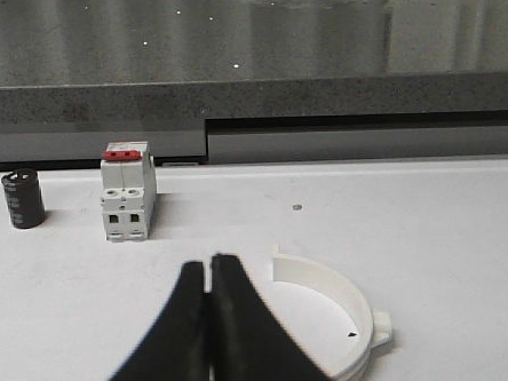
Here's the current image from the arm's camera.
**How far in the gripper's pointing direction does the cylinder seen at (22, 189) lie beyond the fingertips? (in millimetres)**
344 mm

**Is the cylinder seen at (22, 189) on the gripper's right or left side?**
left

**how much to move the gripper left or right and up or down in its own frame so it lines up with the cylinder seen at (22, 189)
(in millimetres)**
left: 163 mm, down: 133 mm

